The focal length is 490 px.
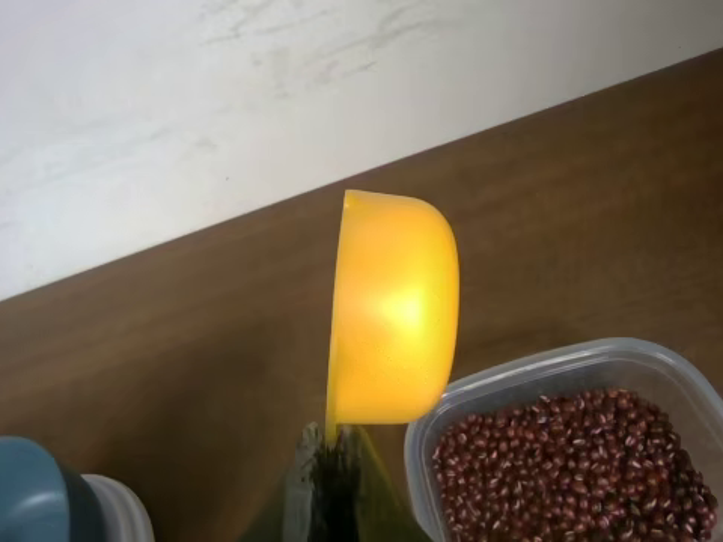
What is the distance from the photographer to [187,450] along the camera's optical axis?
1.278 ft

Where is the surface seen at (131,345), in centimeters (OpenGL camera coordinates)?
(-22.7, -7.4, -47.2)

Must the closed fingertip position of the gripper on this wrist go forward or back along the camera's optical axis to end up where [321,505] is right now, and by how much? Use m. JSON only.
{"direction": "back", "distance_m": 0.029}

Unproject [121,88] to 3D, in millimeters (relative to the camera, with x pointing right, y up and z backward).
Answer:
(-207, 158, -409)

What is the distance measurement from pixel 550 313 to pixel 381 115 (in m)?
0.245

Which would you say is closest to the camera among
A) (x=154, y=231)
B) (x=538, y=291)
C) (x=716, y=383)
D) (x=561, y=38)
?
(x=716, y=383)

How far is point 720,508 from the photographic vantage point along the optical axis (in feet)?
0.791

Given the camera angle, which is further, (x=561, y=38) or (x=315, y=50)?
(x=561, y=38)

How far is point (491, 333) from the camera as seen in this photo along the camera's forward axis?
1.245 ft

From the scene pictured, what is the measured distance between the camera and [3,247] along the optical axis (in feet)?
1.691

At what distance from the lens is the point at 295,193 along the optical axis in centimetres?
53.4

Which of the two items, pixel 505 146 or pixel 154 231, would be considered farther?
pixel 154 231

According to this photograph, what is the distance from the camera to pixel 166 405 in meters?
0.421

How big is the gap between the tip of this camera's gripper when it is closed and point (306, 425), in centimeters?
29.6

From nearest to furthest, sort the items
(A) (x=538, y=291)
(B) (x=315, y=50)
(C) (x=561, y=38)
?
(A) (x=538, y=291)
(B) (x=315, y=50)
(C) (x=561, y=38)

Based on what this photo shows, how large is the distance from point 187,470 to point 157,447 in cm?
3.9

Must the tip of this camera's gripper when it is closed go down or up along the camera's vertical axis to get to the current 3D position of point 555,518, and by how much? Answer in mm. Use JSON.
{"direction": "down", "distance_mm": 95}

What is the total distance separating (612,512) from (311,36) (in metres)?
0.395

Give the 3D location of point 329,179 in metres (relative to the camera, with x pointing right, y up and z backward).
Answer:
(-0.035, 0.098, -0.528)

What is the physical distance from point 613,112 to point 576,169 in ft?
0.277

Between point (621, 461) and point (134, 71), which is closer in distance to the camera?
point (621, 461)

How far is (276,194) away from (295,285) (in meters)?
0.123

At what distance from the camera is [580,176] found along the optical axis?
445 millimetres

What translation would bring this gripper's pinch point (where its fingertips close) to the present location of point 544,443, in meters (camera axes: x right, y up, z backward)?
(0.107, -0.063, -0.185)

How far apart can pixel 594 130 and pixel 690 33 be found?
12.8cm

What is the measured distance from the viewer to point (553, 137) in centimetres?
48.3

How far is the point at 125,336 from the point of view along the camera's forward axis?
48.1cm
